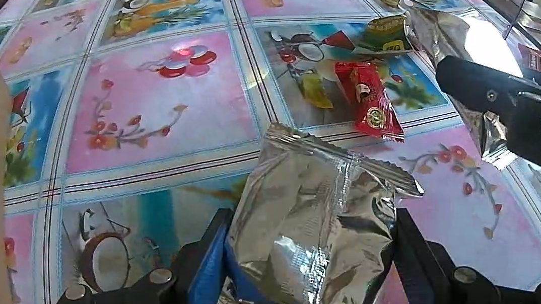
### Suppose a robot must pull the red packet at (369,100), not push it, so it ends up further off-centre in the image. Which side of the red packet at (369,100) should the gripper hold, right or left?
[A] right
[B] left
[A]

### If objects in the photo were listed from top to bottom, which of the silver foil snack packet at (314,237) or the green packet at (385,34) would come later?
[A] the silver foil snack packet
[B] the green packet
[A]

### If a second camera were placed far out along the first camera's view direction, facing back at it, which object would it see as more distant, the silver foil snack packet at (314,237) or the red packet at (369,100)?
[A] the red packet
[B] the silver foil snack packet
[B]

### If the red packet at (369,100) were pushed a little toward the left edge of the frame, would it get farther from the centre?
[A] no
[B] yes
[A]

### With x growing to the right, is centre_x minus the green packet at (385,34)'s x less than zero?
[A] yes
[B] no
[A]

### Making a collage where they overlap and the real depth order is kept, which of the silver foil snack packet at (314,237) or the red packet at (369,100) goes behind?
[A] the red packet
[B] the silver foil snack packet
[A]

